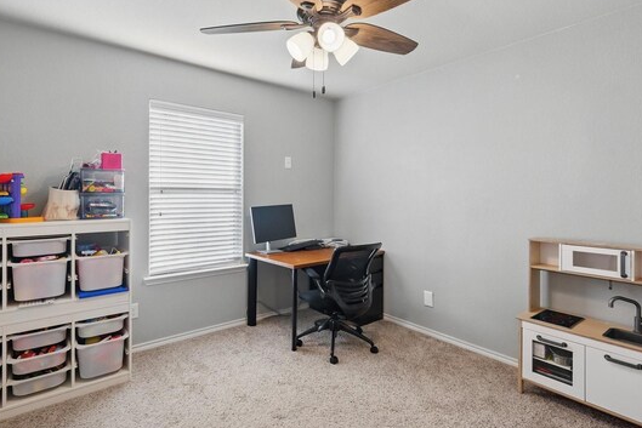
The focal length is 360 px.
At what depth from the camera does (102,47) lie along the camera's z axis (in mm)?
2649

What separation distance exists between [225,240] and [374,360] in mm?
1743

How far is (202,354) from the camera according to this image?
9.64ft

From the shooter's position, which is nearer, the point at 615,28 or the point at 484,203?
the point at 615,28

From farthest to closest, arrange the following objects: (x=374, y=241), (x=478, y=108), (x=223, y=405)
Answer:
(x=374, y=241) > (x=478, y=108) > (x=223, y=405)

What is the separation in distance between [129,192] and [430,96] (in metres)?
2.80

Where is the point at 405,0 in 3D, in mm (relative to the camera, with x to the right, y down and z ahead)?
(396, -1003, 1664)

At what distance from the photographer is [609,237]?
2427mm

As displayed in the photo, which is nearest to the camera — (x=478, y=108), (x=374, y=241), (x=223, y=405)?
(x=223, y=405)

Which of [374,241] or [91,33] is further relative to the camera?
[374,241]

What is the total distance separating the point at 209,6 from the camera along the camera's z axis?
214 cm

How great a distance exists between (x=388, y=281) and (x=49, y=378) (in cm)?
293

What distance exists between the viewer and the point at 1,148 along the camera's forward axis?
2285 millimetres

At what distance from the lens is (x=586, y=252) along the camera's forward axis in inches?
93.0

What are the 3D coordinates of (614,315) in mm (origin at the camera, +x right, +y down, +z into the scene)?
(1855, 640, 2431)

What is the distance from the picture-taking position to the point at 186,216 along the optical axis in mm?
3240

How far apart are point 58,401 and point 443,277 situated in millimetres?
3046

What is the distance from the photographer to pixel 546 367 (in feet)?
7.91

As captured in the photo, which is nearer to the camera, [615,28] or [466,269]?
[615,28]

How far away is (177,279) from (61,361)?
105 centimetres

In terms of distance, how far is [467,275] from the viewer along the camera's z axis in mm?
3175

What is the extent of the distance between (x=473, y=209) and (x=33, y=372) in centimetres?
337

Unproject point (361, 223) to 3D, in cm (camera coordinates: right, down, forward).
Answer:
(44, 10, 408)
